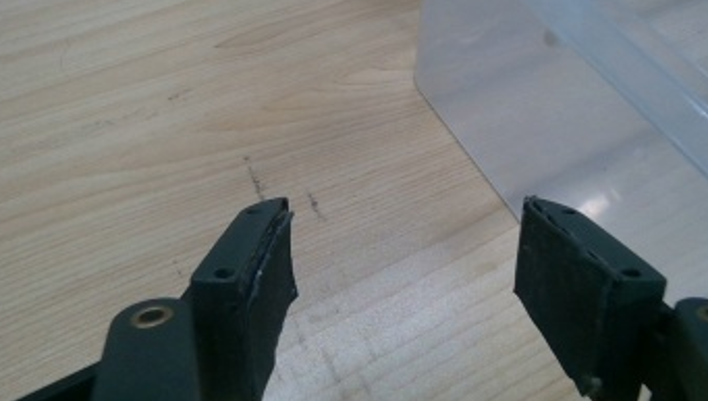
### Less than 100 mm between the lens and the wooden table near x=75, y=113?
No.

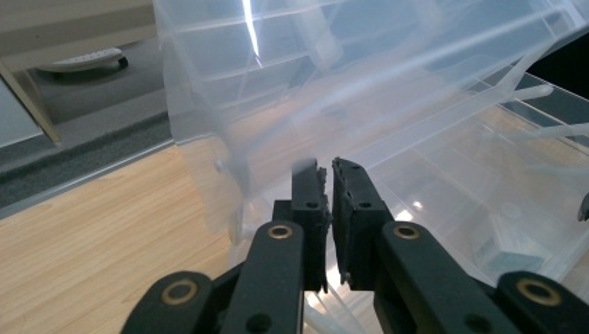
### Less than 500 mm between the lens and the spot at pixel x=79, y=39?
No.

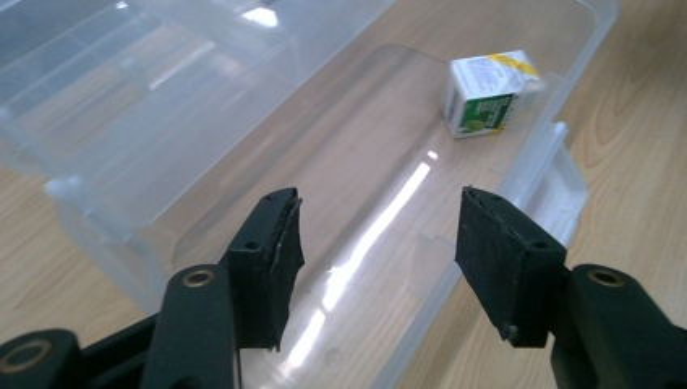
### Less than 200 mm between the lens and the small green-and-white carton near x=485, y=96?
No.

